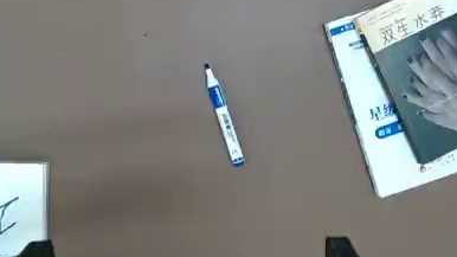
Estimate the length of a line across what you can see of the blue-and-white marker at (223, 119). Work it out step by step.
True size: about 13.6 cm
Edges: (206, 64), (239, 165)
Apparent size = sqrt((239 - 206)^2 + (165 - 64)^2) = 106 px
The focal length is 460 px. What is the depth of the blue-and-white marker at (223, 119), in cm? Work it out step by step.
Distance = focal length * true size / apparent size = 460 * 13.6 / 106 = 59.0 cm
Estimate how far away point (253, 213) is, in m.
0.601
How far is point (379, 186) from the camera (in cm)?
59.6
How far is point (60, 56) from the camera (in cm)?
58.6
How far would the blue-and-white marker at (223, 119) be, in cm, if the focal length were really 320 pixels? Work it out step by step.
Distance = focal length * true size / apparent size = 320 * 13.6 / 106 = 41.1 cm
